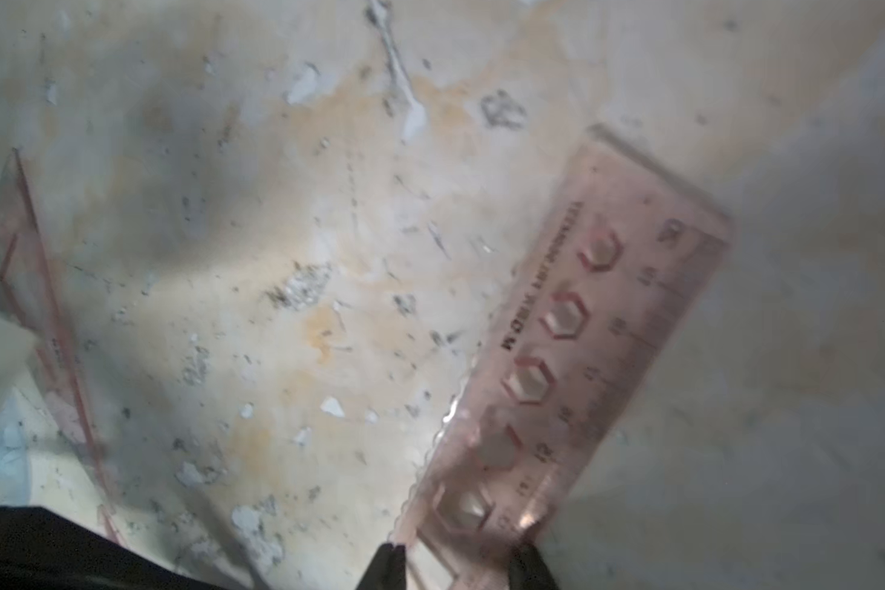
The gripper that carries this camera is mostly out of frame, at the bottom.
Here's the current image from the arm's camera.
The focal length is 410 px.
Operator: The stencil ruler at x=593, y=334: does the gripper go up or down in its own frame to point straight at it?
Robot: Shift up.
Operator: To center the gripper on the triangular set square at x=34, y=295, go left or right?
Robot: For the triangular set square at x=34, y=295, it's left.
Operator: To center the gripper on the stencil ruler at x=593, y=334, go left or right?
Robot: For the stencil ruler at x=593, y=334, it's right.
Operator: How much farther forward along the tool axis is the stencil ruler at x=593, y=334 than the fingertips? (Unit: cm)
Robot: 0.9 cm in the pointing direction.
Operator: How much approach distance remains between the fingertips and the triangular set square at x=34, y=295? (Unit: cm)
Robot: About 8.8 cm.
